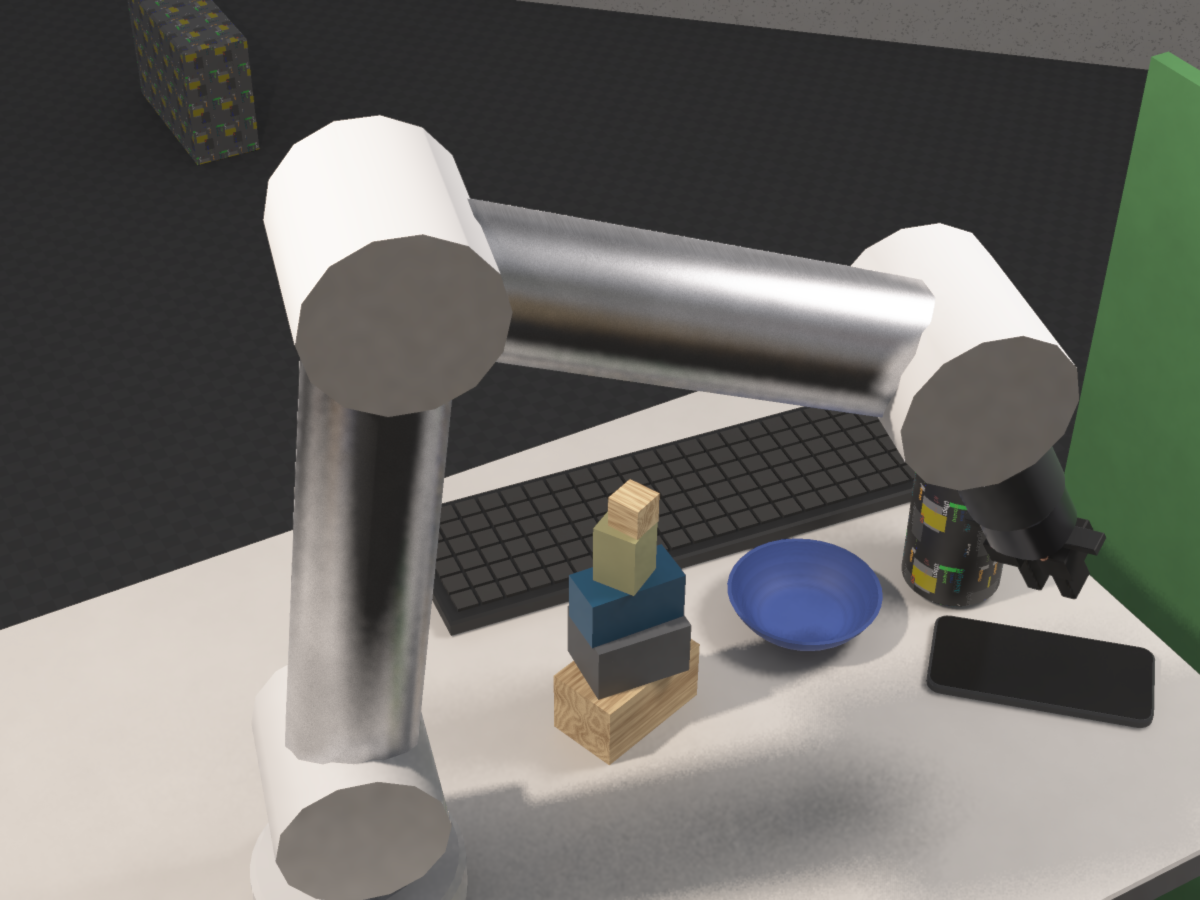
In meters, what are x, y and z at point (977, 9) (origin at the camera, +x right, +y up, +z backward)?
(0.757, 0.883, -3.890)

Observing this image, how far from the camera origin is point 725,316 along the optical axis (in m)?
0.97

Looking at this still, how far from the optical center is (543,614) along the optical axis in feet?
4.68

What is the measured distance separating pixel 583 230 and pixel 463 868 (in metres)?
0.45

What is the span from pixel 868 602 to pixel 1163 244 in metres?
0.56

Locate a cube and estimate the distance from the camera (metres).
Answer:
(633, 509), 1.217 metres

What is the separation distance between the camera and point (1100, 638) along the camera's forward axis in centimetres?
141.2

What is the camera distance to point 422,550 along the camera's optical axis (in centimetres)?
102.3

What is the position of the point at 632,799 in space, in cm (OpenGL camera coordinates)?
(2.2, -23.2, -129.0)

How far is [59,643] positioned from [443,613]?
0.28 meters

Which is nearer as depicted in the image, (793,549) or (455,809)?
(455,809)

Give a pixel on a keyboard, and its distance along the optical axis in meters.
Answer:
(700, 507), 1.495 meters

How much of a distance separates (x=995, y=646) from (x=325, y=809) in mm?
536

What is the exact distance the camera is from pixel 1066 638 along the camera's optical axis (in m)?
1.40

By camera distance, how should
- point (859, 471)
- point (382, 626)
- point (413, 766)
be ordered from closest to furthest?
point (382, 626)
point (413, 766)
point (859, 471)

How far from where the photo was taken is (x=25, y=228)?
3.40 meters

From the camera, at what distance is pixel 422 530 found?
3.326 feet

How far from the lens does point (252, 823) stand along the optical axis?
4.171 ft

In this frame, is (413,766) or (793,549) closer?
(413,766)
